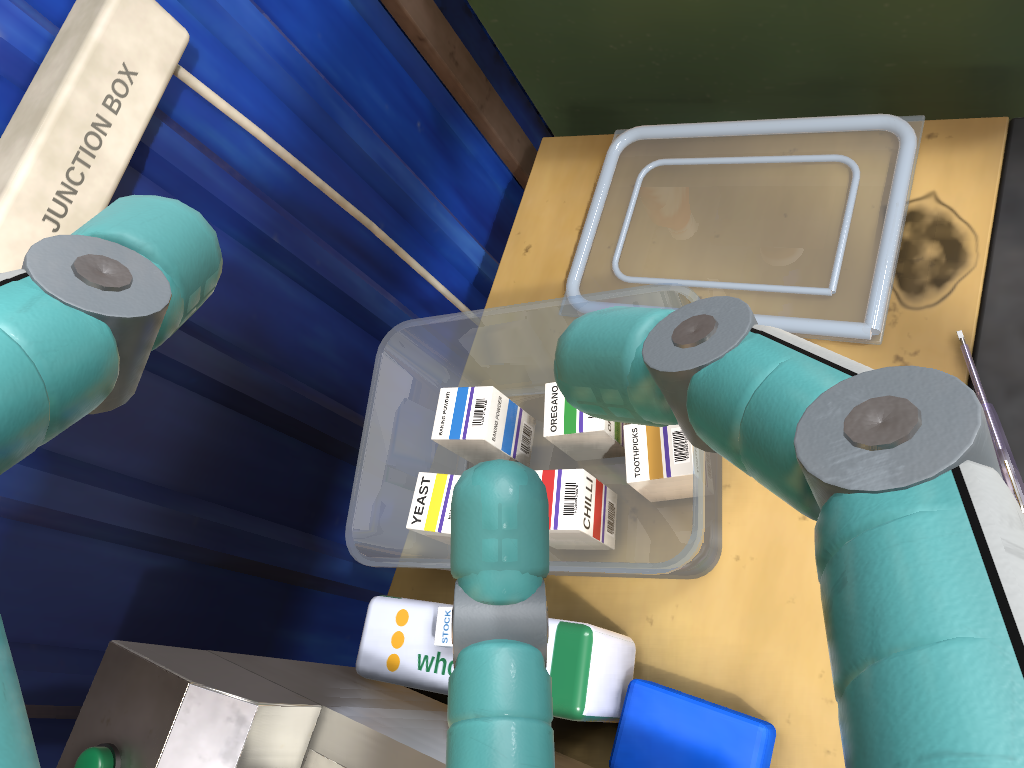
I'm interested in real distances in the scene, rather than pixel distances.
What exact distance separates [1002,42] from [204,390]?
718 millimetres

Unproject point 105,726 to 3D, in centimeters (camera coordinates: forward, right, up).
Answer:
(43.6, -22.8, -19.2)

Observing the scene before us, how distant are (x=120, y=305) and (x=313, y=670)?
54.0 centimetres

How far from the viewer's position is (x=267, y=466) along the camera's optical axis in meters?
0.704

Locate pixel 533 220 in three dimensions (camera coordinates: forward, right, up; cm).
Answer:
(77.9, 2.2, 16.4)

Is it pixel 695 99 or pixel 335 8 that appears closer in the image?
pixel 335 8

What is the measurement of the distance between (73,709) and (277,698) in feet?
0.740

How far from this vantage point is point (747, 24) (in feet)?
2.328

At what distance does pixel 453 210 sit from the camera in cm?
88.7

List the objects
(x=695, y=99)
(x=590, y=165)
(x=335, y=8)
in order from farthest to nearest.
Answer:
(x=695, y=99)
(x=590, y=165)
(x=335, y=8)

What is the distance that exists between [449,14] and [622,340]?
826 millimetres

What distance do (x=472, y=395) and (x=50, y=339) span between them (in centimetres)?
54.3

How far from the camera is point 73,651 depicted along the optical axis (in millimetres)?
568

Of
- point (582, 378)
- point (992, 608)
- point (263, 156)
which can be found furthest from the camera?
point (263, 156)

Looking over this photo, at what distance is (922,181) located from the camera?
611 millimetres

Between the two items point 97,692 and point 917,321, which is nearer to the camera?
point 97,692

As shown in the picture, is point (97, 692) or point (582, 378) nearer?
point (582, 378)

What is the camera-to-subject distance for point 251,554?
2.232 ft

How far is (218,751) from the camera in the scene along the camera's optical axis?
0.413 meters

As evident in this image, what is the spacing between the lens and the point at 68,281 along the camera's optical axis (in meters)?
0.090

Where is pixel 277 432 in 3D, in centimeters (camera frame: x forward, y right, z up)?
(70.8, -21.4, -4.4)

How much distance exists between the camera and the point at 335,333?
2.475 feet

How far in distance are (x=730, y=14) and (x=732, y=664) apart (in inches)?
21.91
